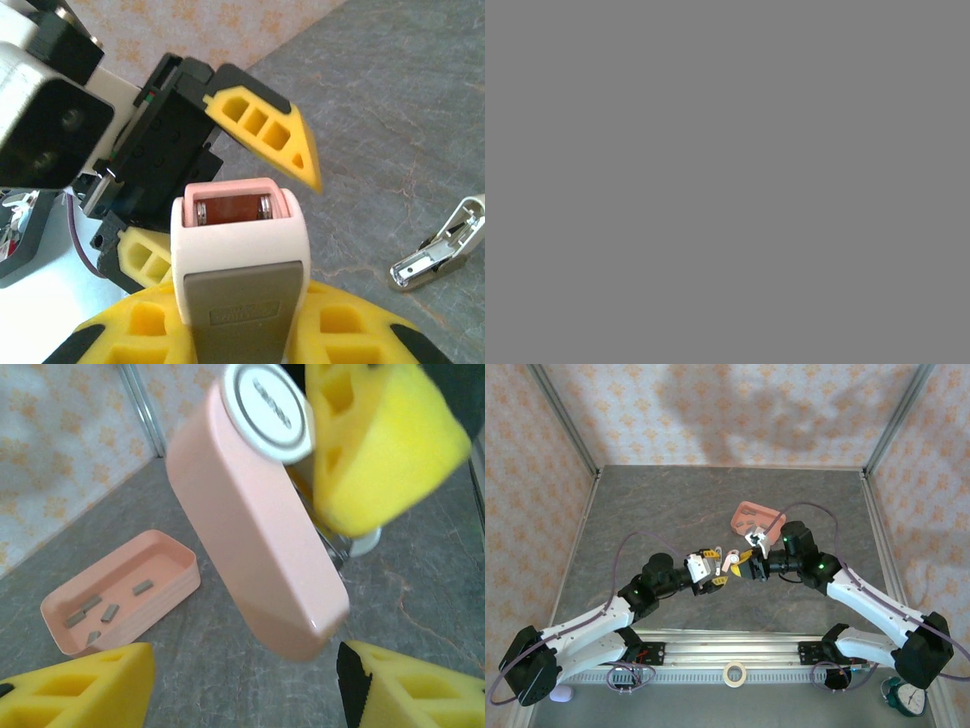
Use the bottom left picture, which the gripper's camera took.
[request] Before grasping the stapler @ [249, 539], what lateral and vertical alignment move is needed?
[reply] right: 0.1 centimetres, up: 4.6 centimetres
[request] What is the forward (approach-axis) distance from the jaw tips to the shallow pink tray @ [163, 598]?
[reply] about 22.0 centimetres
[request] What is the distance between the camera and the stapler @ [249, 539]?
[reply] about 6.2 centimetres
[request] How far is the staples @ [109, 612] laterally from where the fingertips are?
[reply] left: 17.3 centimetres
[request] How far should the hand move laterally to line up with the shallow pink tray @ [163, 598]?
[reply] left: 9.4 centimetres
